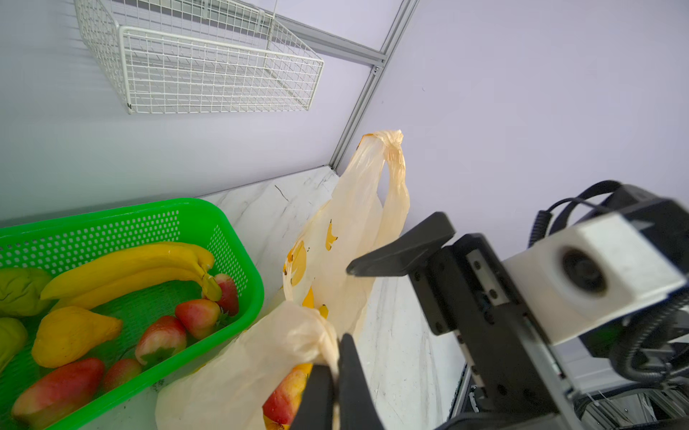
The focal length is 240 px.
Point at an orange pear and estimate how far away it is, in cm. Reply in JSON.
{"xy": [71, 335], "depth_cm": 30.3}
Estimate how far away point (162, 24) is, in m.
0.35
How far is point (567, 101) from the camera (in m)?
0.55
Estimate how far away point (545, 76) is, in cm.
56.5
